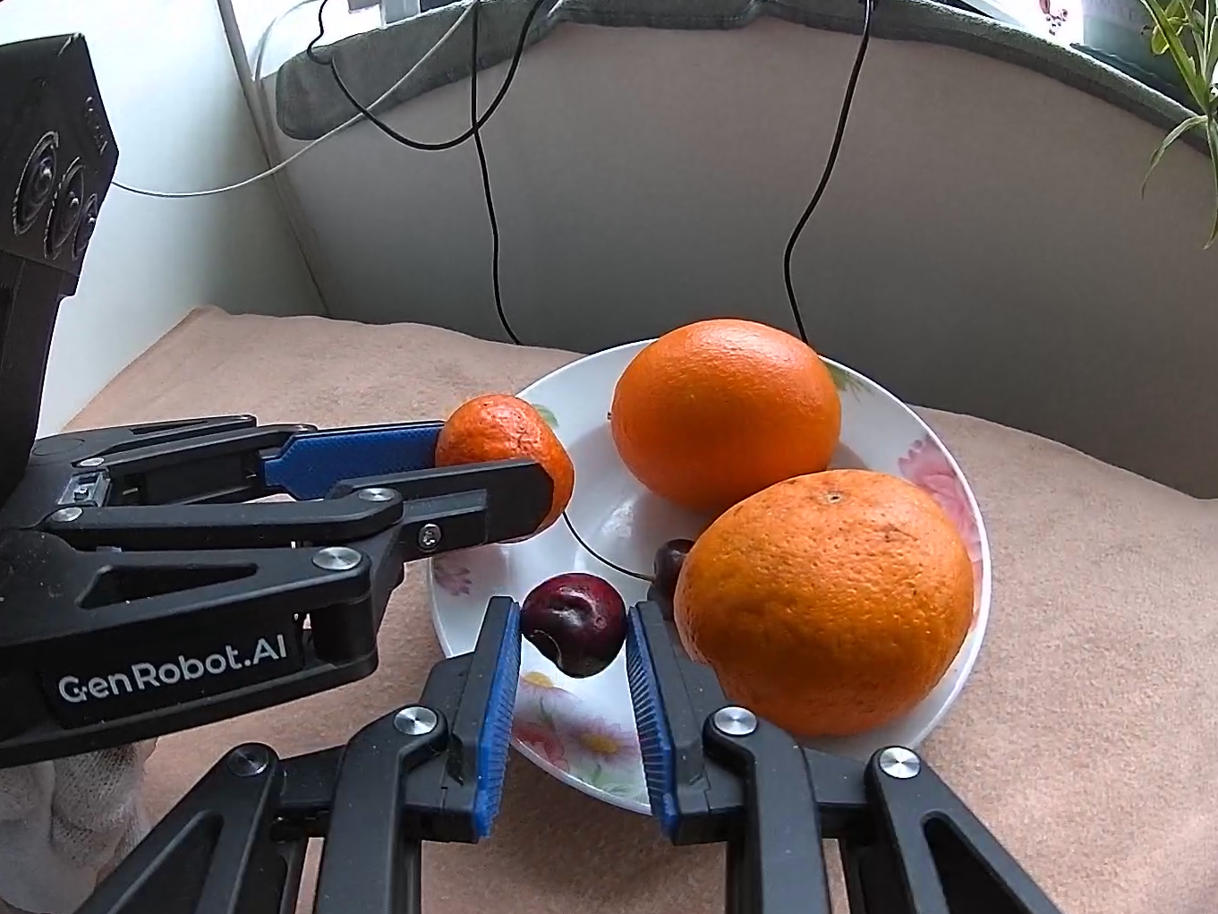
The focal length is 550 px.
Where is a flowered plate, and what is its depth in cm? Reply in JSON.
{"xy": [944, 485], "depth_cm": 15.3}
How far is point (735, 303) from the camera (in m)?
0.358
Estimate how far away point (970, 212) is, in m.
0.239
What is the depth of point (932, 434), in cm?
16.5
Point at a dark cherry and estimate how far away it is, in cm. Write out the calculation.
Pixel: (574, 624)
Edges: (538, 584), (616, 657)
Apparent span = √((616 − 538)² + (657 − 584)²) = 107 px
Actual span ≈ 2.3 cm
Depth = focal length × actual span ÷ apparent span = 550 × 2.3 ÷ 107 = 11.8 cm
